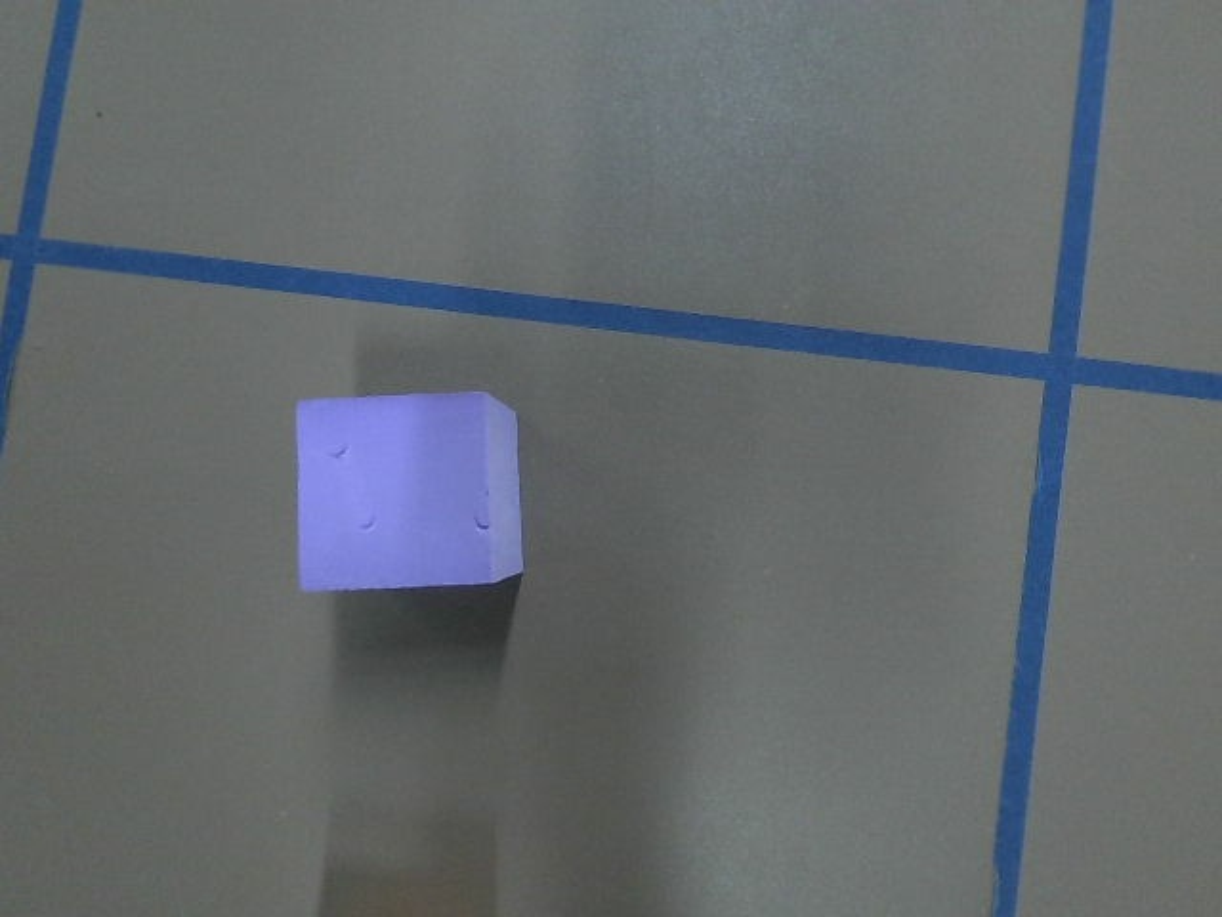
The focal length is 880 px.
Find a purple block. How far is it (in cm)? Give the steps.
Pixel: (405, 476)
Opposite edges: (404, 396), (412, 585)
Size in the image = √((412 - 404)² + (585 - 396)²) = 189 px
Physical size ≈ 5.9 cm
Distance = focal length × physical size / size in the image = 880 × 5.9 / 189 = 27.5 cm
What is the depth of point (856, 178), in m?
0.334
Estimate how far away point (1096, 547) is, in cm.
32.1
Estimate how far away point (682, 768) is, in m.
0.324
